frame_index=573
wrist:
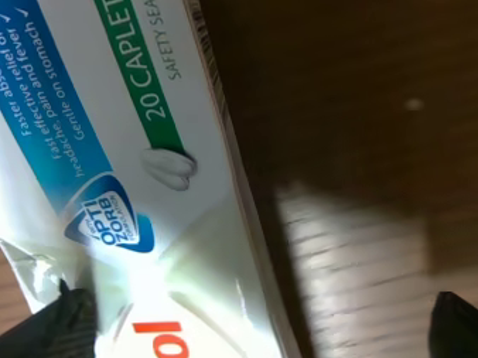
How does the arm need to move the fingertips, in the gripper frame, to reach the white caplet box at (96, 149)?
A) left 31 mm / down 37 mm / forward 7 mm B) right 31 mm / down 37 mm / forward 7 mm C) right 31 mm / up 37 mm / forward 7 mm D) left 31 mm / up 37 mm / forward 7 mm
D
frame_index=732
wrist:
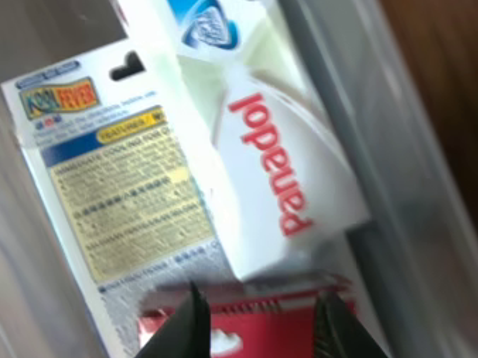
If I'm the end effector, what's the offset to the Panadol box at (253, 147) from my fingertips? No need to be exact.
Left 3 mm / up 14 mm / forward 63 mm.
